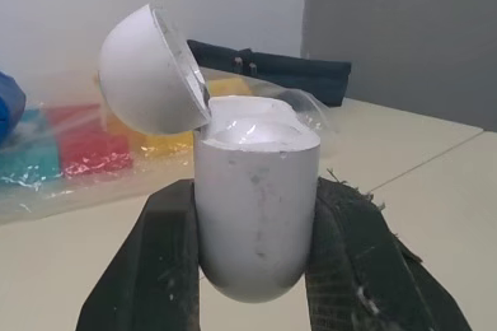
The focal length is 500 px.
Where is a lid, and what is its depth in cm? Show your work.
Location: (153, 84)
Endpoints: (122, 21), (175, 132)
Size in the image = sqrt((175 - 122)^2 + (132 - 21)^2) = 123 px
True size: about 2.0 cm
Depth = focal length * true size / size in the image = 500 * 2.0 / 123 = 8.1 cm
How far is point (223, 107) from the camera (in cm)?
8.6
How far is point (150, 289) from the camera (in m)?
0.064
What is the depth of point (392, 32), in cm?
84.0
